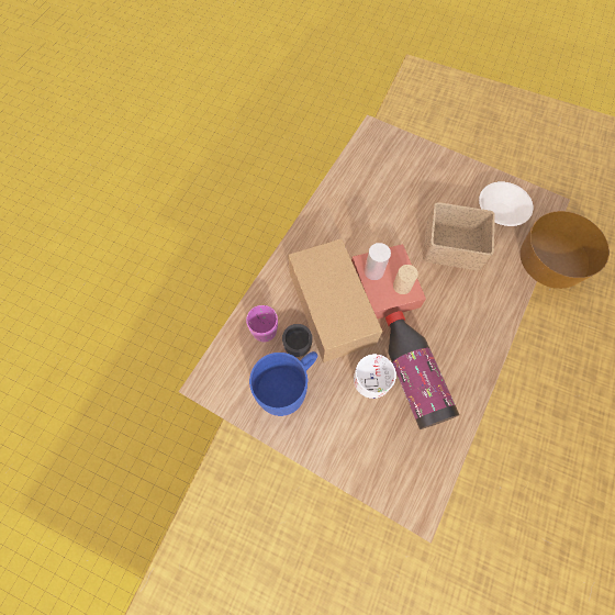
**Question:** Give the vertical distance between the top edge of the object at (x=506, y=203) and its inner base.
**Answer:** approximately 26 millimeters

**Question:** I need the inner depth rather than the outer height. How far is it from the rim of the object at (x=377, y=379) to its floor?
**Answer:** approximately 32 millimeters

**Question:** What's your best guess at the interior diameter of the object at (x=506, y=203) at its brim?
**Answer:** approximately 91 millimeters

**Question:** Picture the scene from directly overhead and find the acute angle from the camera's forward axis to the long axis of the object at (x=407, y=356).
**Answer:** approximately 19 deg

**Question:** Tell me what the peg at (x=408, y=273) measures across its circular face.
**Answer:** approximately 31 millimeters

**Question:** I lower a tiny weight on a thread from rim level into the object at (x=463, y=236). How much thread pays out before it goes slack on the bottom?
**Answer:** approximately 52 millimeters

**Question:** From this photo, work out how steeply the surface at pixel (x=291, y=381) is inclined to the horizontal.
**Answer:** approximately 0 deg

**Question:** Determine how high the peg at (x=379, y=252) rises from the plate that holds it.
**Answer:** approximately 64 millimeters

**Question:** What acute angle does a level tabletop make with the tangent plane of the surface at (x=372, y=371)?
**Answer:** approximately 0 deg

